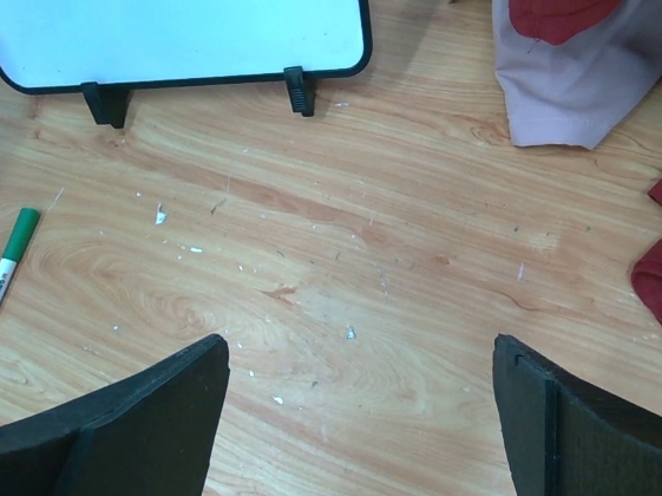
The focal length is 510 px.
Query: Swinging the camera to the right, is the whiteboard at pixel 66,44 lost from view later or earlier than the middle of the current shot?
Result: earlier
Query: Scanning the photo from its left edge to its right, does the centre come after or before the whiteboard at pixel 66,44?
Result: after
